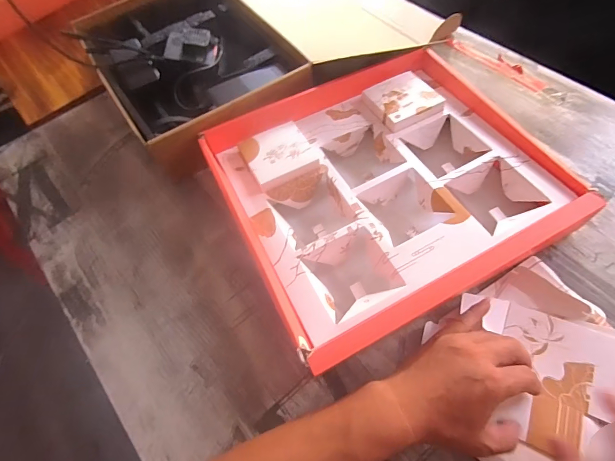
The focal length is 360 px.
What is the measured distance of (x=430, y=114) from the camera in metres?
0.498

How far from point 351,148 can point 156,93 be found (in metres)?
0.330

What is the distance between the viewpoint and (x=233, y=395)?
392 millimetres

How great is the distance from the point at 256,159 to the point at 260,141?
34 millimetres

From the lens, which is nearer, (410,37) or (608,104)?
(608,104)

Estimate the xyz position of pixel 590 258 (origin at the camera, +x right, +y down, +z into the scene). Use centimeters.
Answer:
(34.4, 3.4, 43.0)

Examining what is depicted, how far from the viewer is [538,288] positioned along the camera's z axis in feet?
1.319

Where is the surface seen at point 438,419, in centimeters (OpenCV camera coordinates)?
(11.0, 15.9, 30.2)

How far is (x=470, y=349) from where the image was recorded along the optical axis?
0.324m

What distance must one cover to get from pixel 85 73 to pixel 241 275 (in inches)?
21.79

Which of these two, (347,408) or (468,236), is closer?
(347,408)

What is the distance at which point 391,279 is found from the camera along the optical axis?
0.408 m

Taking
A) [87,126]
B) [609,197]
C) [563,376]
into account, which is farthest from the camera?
[87,126]

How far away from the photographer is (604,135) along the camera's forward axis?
20.49 inches

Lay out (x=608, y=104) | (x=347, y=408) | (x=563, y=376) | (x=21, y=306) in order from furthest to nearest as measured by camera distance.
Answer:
1. (x=21, y=306)
2. (x=608, y=104)
3. (x=563, y=376)
4. (x=347, y=408)

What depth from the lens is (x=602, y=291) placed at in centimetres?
40.7

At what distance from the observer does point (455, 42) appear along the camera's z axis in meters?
0.649

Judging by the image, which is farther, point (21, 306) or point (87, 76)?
point (21, 306)

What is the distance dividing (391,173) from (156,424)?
39.7 centimetres

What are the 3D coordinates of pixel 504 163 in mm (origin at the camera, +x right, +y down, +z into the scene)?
(252, -86, 454)

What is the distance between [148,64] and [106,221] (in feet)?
0.910

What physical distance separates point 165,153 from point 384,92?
321mm

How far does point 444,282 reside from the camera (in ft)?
1.256
